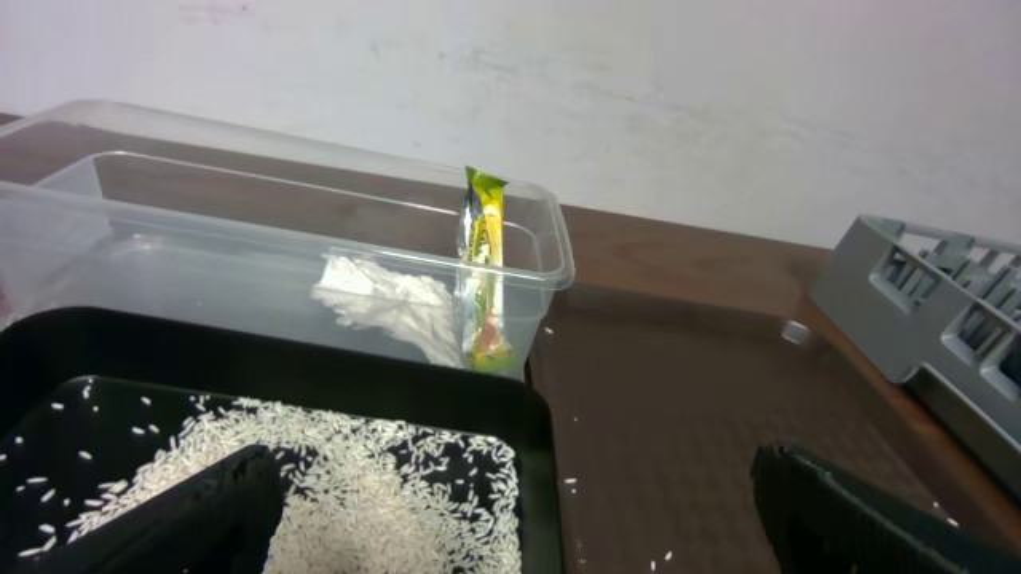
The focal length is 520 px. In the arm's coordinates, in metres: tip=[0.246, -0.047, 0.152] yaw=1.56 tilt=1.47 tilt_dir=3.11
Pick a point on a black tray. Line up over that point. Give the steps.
Black tray: at (69, 345)
Spot straight below the gripper: below the picture
Error right in the picture ≈ -0.200 m
Error up in the picture ≈ 0.144 m
Picture right, in the arm's axes = (cos(yaw), sin(yaw)) = (cos(1.56), sin(1.56)) = (0.011, 1.000)
Picture up, in the arm's axes = (-sin(yaw), cos(yaw)) = (-1.000, 0.011)
Move = error right × picture right + error up × picture up = -0.200 × (0.011, 1.000) + 0.144 × (-1.000, 0.011) = (-0.146, -0.198) m
Goal = tip + move = (0.246, -0.047) + (-0.146, -0.198) = (0.100, -0.245) m
Distance to move = √((-0.146)² + (-0.198)²) = 0.246 m
Lined up already (within 0.02 m)? 0.246 ≥ 0.02, so no
